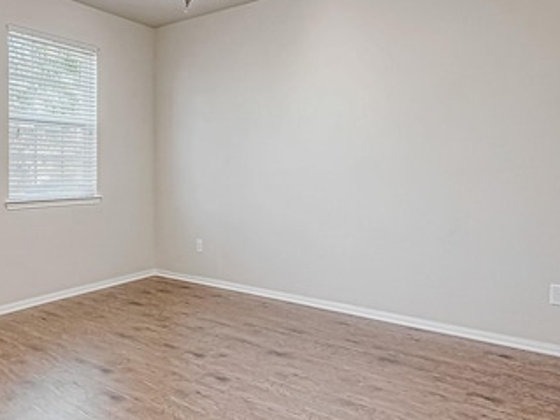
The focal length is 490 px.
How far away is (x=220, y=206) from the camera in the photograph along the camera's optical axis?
4730mm

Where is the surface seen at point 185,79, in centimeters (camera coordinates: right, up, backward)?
(-98, 132, -484)

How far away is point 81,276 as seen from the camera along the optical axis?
4344 millimetres

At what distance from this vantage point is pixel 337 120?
4.05 metres

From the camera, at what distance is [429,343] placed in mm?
3505

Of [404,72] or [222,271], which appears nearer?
[404,72]

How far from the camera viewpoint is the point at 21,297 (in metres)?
3.79

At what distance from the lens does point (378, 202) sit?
12.9 feet

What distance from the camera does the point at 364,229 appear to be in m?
4.00

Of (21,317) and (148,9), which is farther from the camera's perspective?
(148,9)

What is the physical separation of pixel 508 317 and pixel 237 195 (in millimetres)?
2302

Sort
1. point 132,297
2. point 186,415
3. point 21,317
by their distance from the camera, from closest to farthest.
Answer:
point 186,415, point 21,317, point 132,297

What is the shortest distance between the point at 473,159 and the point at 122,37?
3317 millimetres

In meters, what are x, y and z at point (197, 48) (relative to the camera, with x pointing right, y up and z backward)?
(-0.83, 1.61, -4.73)

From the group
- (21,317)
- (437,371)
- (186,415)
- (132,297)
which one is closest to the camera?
(186,415)

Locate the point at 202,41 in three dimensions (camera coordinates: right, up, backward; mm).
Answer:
(-775, 1660, -4690)

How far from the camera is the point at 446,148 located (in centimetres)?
364

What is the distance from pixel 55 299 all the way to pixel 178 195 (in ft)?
5.21

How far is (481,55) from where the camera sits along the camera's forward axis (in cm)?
346

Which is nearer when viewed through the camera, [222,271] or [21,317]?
[21,317]

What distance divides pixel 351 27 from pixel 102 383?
10.2ft

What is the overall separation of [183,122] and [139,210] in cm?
102

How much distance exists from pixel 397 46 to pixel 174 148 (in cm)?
238
